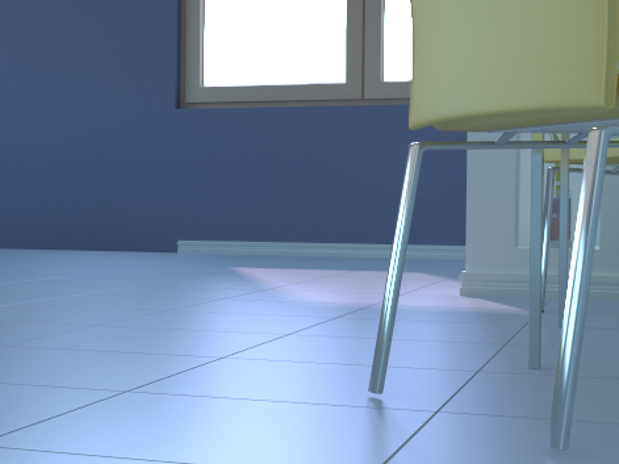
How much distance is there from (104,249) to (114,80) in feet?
2.79

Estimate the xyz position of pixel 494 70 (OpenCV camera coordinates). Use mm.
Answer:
(198, -173, 1263)

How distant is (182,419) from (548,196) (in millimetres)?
1580

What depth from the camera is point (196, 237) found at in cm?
572

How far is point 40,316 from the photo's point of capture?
7.89ft

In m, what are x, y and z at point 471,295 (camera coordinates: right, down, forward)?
(0.43, 0.17, 3.15)

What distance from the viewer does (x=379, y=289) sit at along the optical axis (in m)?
3.33

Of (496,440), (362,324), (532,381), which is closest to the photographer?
(496,440)

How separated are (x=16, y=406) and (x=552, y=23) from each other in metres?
0.72

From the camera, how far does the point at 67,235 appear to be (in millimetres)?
5915

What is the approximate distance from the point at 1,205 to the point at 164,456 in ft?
16.9

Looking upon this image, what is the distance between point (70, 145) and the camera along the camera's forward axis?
232 inches

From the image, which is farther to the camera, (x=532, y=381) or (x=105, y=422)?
(x=532, y=381)

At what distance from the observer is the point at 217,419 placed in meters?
1.26

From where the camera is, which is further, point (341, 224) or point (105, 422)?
point (341, 224)

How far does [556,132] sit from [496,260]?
1.69 metres

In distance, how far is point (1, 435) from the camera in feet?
3.81

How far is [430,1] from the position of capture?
1.39 metres

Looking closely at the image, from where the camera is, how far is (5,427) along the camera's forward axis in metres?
1.20

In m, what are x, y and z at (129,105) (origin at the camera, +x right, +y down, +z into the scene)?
(-0.90, -0.63, 5.81)

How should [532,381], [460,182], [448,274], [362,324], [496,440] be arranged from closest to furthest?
[496,440], [532,381], [362,324], [448,274], [460,182]

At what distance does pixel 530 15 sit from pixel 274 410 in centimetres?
52

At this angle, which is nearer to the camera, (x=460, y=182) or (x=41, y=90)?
(x=460, y=182)
